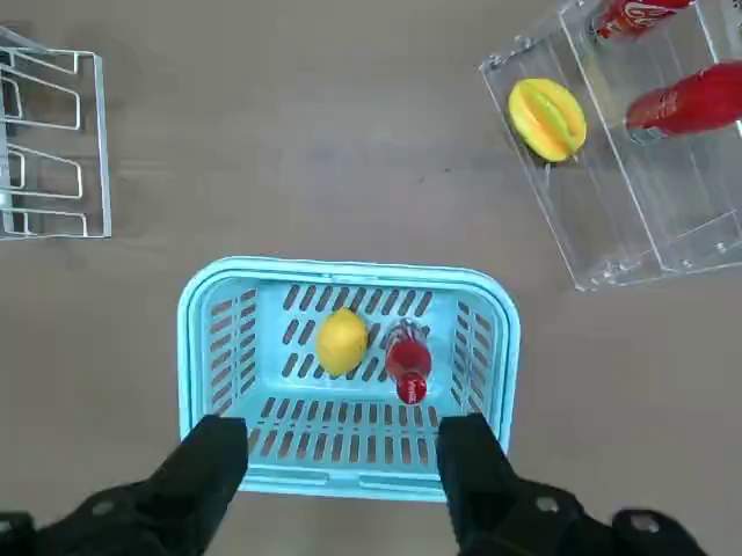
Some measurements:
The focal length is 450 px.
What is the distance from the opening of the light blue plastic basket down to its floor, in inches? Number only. 7.0
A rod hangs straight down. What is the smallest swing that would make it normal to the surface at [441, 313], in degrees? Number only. 9
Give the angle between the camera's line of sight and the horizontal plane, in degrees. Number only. 81
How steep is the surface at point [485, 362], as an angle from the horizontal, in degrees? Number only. 84
